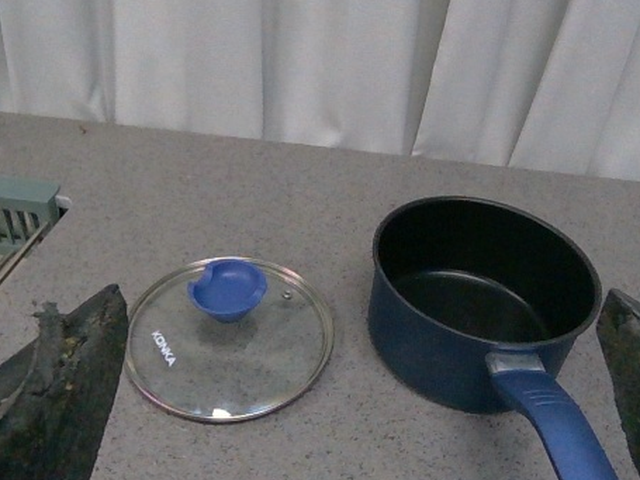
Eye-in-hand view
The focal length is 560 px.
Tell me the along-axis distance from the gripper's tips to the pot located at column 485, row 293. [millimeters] 322mm.
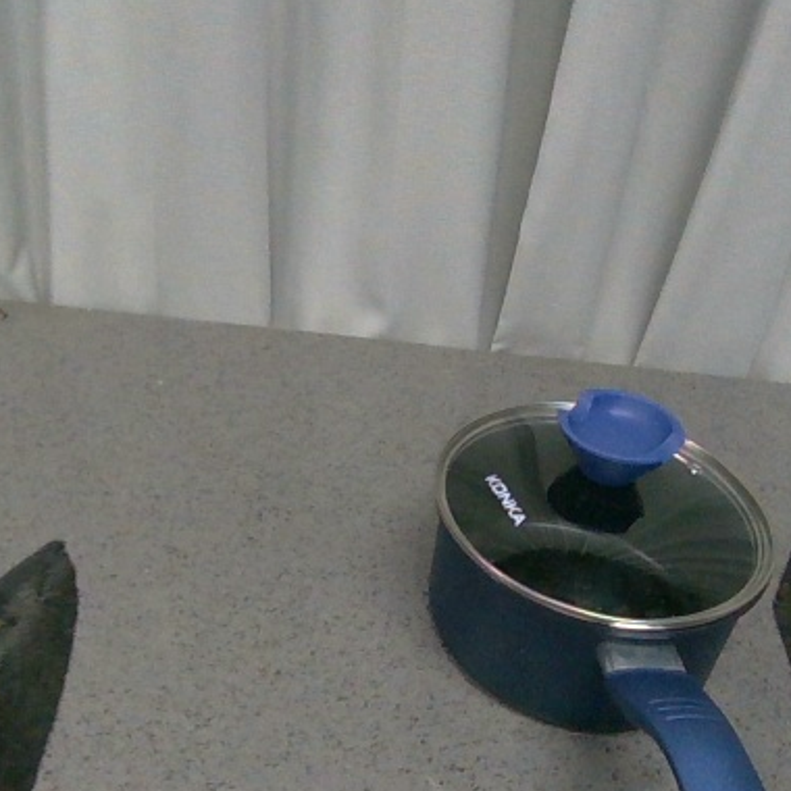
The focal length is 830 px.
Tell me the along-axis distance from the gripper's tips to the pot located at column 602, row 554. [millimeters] 229mm.
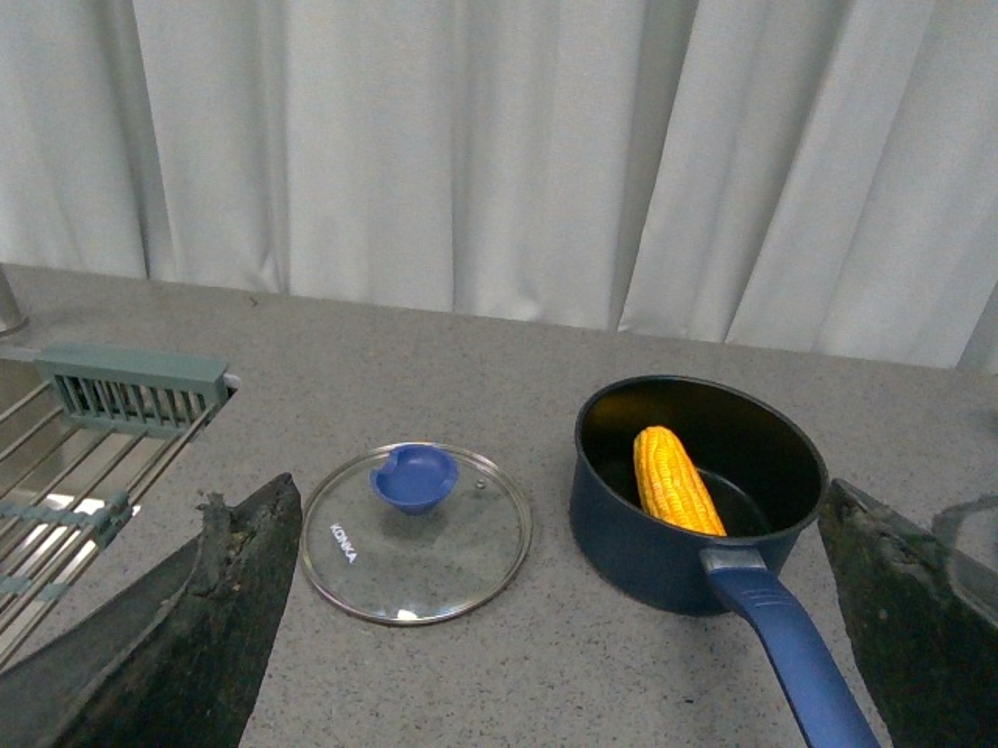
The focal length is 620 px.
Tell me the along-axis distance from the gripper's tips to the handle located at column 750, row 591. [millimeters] 147mm.
